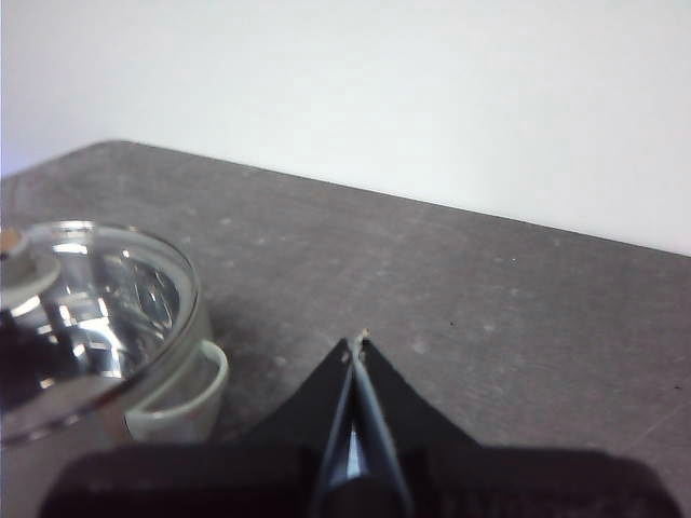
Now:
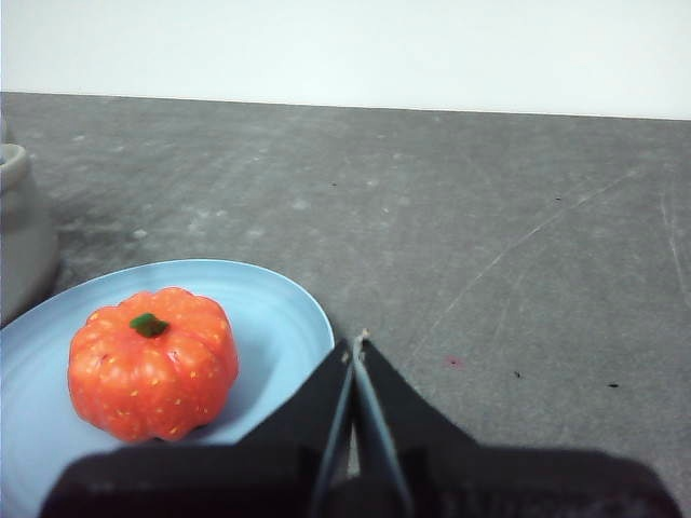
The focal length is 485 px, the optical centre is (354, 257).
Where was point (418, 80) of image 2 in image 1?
[542, 198]
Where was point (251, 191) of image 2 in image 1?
[375, 320]
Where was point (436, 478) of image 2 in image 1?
on the gripper
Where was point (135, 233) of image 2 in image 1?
[276, 360]
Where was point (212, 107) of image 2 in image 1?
[339, 193]
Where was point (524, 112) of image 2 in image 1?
[649, 246]
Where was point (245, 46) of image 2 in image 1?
[378, 143]
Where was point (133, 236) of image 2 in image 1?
[274, 364]
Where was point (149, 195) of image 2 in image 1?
[287, 311]
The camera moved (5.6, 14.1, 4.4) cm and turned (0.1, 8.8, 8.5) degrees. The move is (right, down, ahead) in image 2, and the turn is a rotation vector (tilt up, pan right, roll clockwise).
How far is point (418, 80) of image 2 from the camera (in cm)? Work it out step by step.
Match in image 1: (542, 198)
Lens distortion: small
Corrected for the turn = (542, 198) rotated by (-0.1, -8.8, -8.5) degrees = (451, 181)
Disparity in y = 181 - 80 = 101 px
Pixels from centre = 181 - 257 = -76 px
Depth = (focal length * move down - pixels from centre * move ahead) / disparity = (485 * 14.1 - (-76) * 4.4) / 101 = (6838.5 - (-334.4)) / 101 = 7172.9 / 101 = 71.0 cm
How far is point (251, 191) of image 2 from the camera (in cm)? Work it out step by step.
Match in image 1: (375, 320)
Lens distortion: small
Corrected for the turn = (375, 320) rotated by (-0.1, -8.8, -8.5) degrees = (310, 323)
Disparity in y = 323 - 191 = 132 px
Pixels from centre = 323 - 257 = 66 px
Depth = (focal length * move down - pixels from centre * move ahead) / disparity = (485 * 14.1 - 66 * 4.4) / 132 = (6838.5 - 290.4) / 132 = 6548.1 / 132 = 49.6 cm
